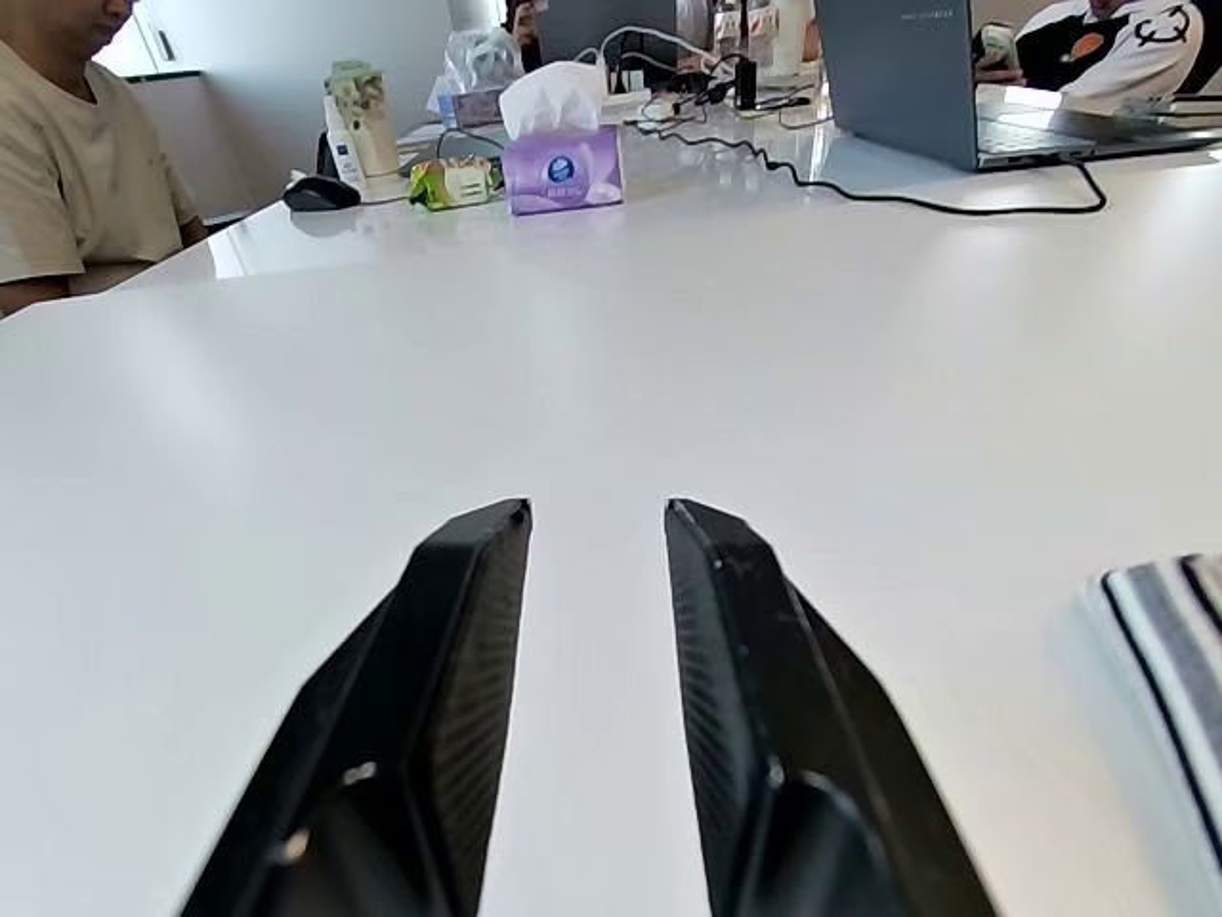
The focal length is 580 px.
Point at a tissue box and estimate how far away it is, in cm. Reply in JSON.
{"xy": [554, 170], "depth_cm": 58.8}
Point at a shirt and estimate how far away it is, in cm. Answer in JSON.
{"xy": [96, 205], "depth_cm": 83.8}
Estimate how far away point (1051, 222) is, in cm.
39.6
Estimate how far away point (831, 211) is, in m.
0.466
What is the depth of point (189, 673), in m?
0.182
